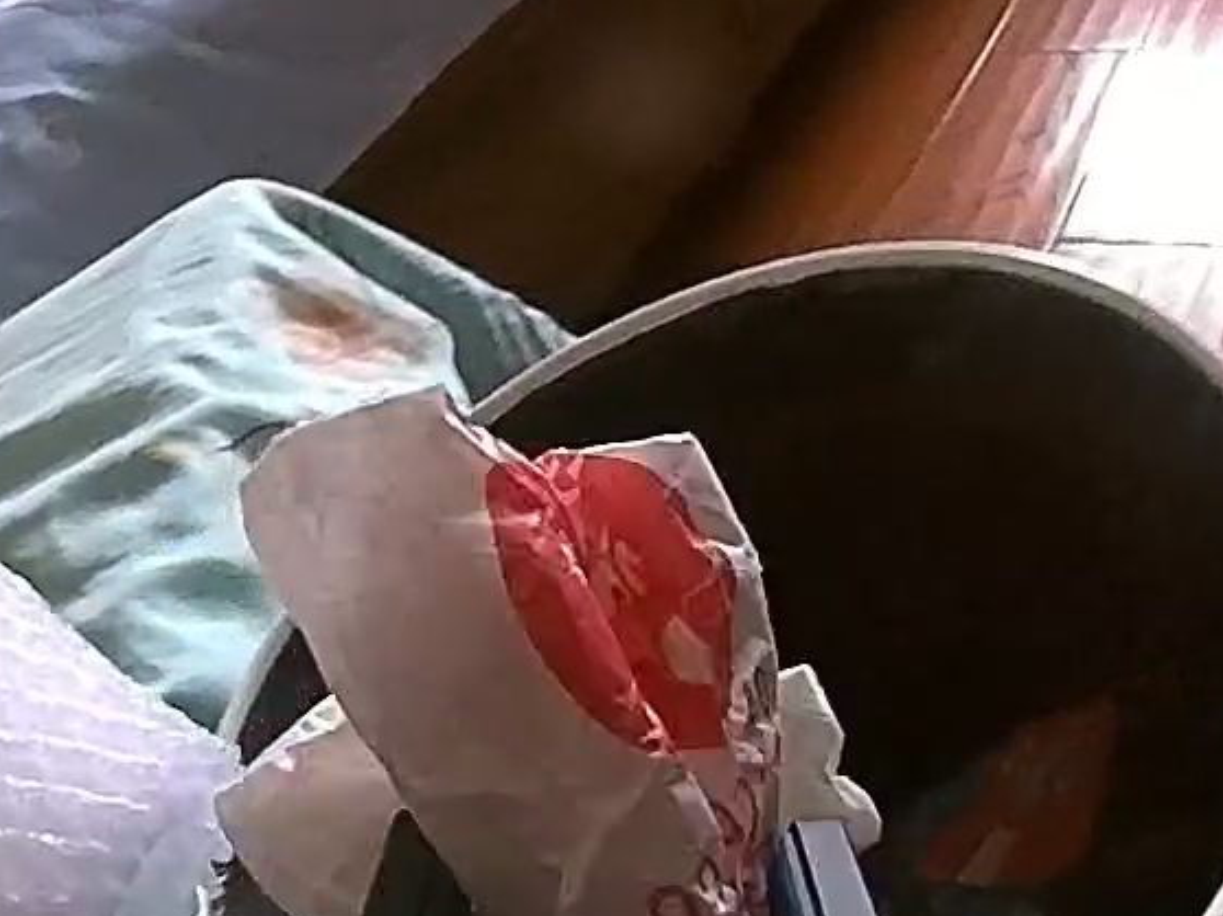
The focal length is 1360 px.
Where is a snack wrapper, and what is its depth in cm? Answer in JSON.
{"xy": [533, 638], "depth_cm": 10.2}
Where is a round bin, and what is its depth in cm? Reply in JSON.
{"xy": [1009, 498], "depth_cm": 26.6}
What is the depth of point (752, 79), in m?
1.185
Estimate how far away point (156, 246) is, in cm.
40.6
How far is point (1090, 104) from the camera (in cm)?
104.8
